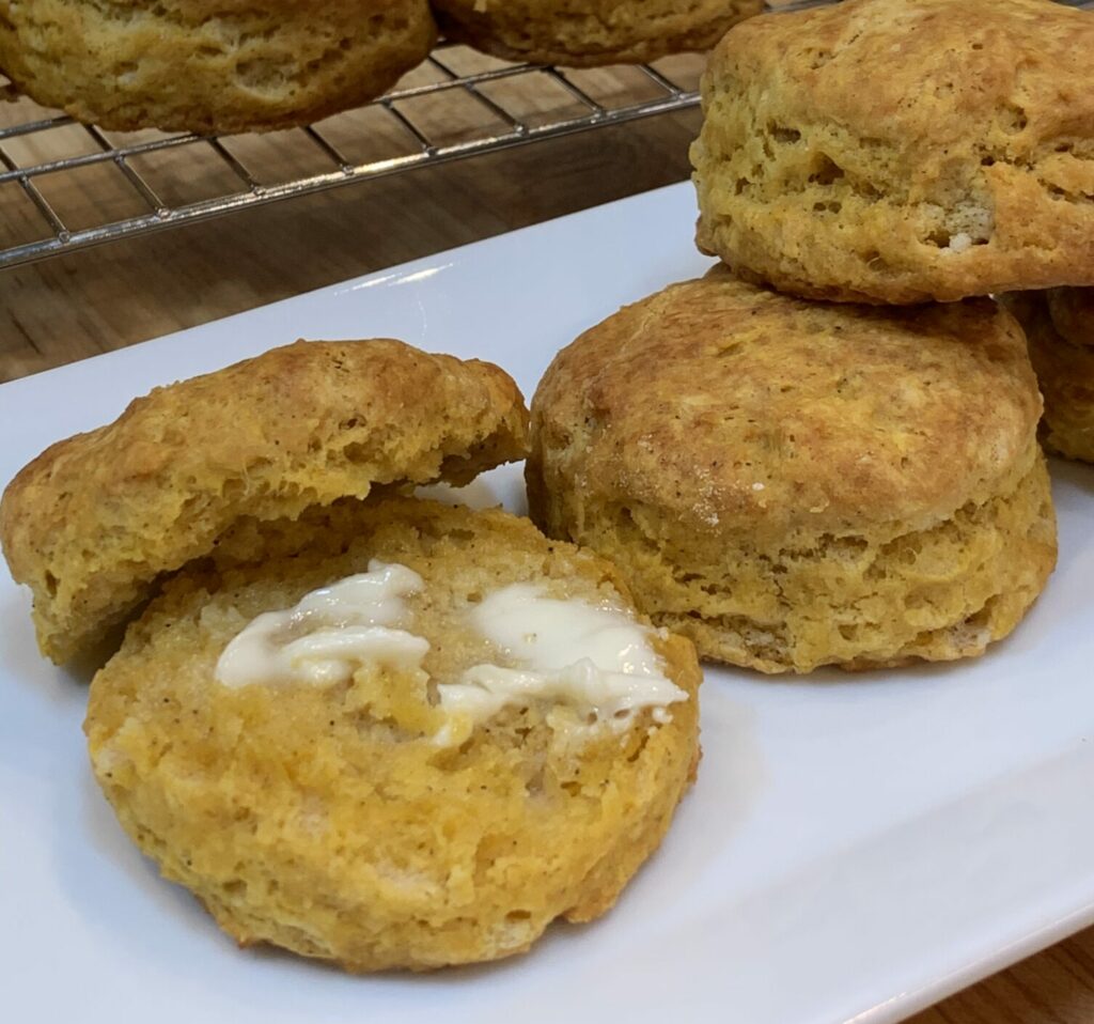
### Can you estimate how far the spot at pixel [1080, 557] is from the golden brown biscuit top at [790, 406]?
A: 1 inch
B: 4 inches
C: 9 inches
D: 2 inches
D: 2 inches

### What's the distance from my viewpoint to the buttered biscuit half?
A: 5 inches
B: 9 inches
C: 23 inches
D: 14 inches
B: 9 inches

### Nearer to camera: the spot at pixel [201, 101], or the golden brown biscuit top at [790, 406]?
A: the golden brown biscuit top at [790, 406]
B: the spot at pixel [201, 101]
A: the golden brown biscuit top at [790, 406]

